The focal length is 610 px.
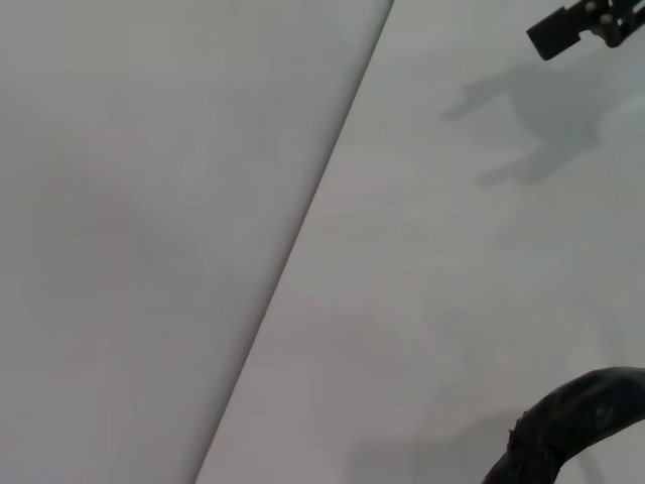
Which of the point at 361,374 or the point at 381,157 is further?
the point at 381,157

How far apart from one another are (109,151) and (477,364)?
239mm

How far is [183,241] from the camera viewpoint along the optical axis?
381 mm

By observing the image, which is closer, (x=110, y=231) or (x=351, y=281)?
(x=110, y=231)

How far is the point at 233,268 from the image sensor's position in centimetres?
42.4

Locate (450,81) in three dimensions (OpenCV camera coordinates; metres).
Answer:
(0.107, -0.129, 0.487)

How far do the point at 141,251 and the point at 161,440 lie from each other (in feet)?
0.403

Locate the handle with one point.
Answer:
(575,422)

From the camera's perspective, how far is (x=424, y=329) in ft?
1.275

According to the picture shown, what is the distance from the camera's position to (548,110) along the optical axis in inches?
17.08

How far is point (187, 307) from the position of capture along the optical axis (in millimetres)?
391

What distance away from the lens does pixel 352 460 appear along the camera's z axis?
366mm

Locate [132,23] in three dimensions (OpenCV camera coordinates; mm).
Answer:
(-97, -117, 328)

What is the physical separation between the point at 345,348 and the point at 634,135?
0.757 feet

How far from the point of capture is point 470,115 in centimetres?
46.1

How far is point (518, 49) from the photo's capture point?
47.4 centimetres

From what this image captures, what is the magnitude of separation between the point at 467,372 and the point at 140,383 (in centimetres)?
19.3

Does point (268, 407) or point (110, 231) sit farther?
point (268, 407)
